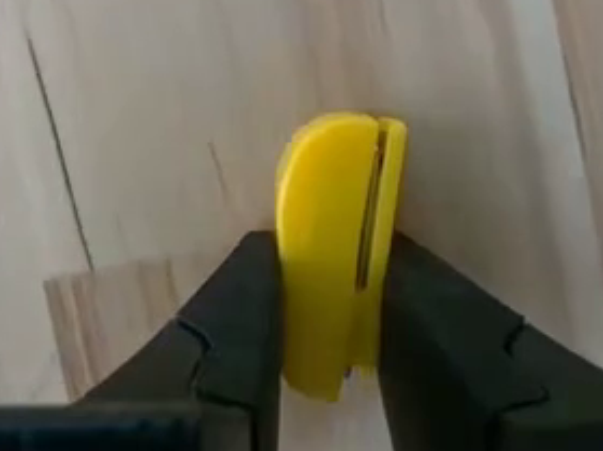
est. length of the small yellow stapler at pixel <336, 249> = 38 mm
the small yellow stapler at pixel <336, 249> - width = 15 mm
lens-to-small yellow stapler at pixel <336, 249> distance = 91 mm
